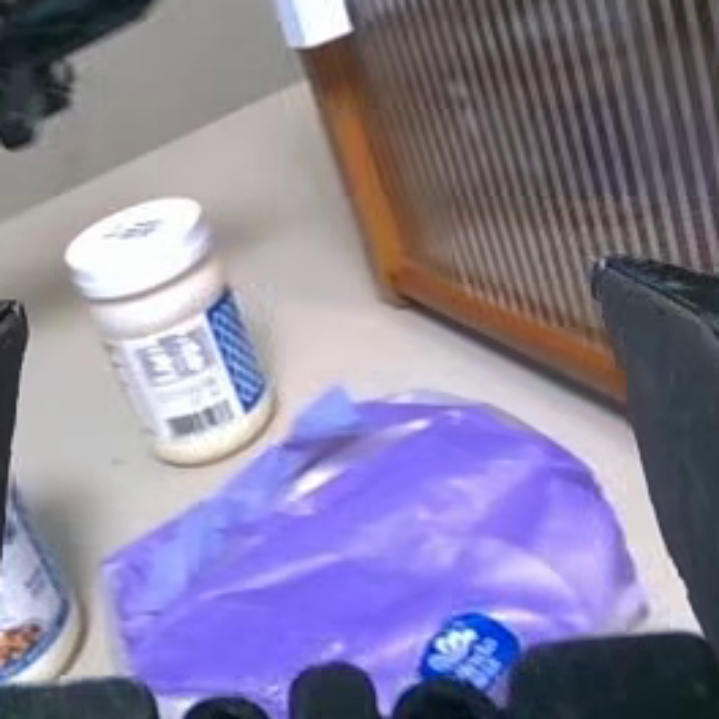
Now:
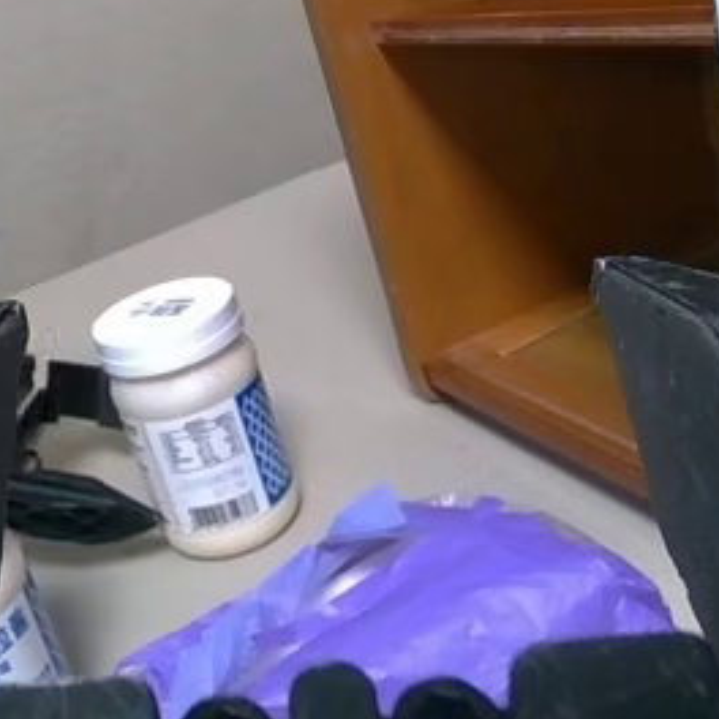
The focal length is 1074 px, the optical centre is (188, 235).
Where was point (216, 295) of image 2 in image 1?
[184, 215]
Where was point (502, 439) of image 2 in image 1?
[464, 339]
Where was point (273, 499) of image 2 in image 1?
[247, 406]
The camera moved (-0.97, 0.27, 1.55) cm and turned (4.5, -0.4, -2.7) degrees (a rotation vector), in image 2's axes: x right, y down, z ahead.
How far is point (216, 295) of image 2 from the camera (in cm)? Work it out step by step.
Same point in image 1: (184, 215)
Lens distortion: small
Without the rotation = (184, 215) rotated by (-4.5, 0.4, 2.7) degrees = (190, 299)
Parallax in x = 190 - 216 = -26 px
Pixels from centre = 190 - 188 = 2 px
Depth = (focal length × move right - pixels from centre × move ahead) / parallax = (1074 × (-0.97) - 2 × 1.55) / (-26) = (-1041.78 - 3.1) / (-26) = -1044.88 / (-26) = 40.2 cm
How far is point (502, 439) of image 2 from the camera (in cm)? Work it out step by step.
Same point in image 1: (464, 339)
Lens distortion: small
Without the rotation = (464, 339) rotated by (-4.5, 0.4, 2.7) degrees = (468, 439)
Parallax in x = 468 - 502 = -34 px
Pixels from centre = 468 - 188 = 280 px
Depth = (focal length × move right - pixels from centre × move ahead) / parallax = (1074 × (-0.97) - 280 × 1.55) / (-34) = (-1041.78 - 434) / (-34) = -1475.78 / (-34) = 43.4 cm
